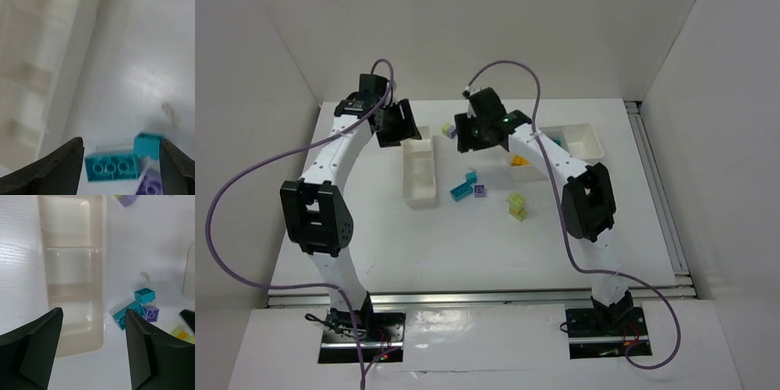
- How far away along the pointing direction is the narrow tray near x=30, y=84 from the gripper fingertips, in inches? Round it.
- 6 inches.
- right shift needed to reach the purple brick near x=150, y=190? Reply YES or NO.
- YES.
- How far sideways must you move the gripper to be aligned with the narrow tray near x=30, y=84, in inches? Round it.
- Left: 5 inches.
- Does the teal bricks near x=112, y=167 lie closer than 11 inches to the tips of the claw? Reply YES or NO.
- YES.
